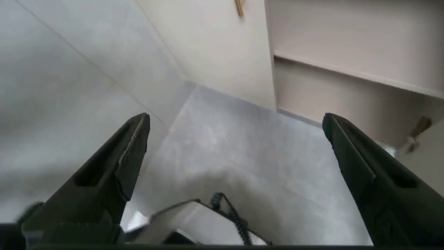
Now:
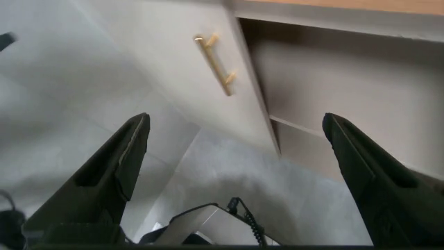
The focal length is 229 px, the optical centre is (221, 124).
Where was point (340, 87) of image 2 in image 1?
[343, 22]
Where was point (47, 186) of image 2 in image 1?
[43, 126]
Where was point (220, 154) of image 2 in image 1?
[215, 112]
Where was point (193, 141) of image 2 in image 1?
[188, 100]
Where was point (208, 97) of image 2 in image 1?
[214, 32]
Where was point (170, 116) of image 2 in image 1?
[166, 69]
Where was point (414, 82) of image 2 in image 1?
[412, 14]
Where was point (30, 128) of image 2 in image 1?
[26, 55]
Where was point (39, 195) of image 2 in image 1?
[34, 135]
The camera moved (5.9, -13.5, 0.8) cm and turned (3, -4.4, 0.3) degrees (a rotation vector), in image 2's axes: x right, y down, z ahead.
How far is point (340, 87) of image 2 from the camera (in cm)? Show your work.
Match in image 1: (343, 22)
Lens distortion: small
Corrected for the turn = (343, 22) rotated by (-3, 4.4, -0.3) degrees = (363, 31)
Shift in y = 31 - 87 = -56 px
Pixels from centre = 31 - 124 = -93 px
Depth = (focal length × move down - pixels from centre × move ahead) / shift = (229 × (-13.5) - (-93) × 0.8) / (-56) = (-3091.5 - (-74.4)) / (-56) = -3017.1 / (-56) = 53.9 cm
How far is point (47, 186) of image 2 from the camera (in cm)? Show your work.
Match in image 1: (43, 126)
Lens distortion: small
Corrected for the turn = (43, 126) rotated by (-3, 4.4, -0.3) degrees = (69, 138)
Shift in y = 138 - 186 = -48 px
Pixels from centre = 138 - 124 = 14 px
Depth = (focal length × move down - pixels from centre × move ahead) / shift = (229 × (-13.5) - 14 × 0.8) / (-48) = (-3091.5 - 11.2) / (-48) = -3102.7 / (-48) = 64.6 cm
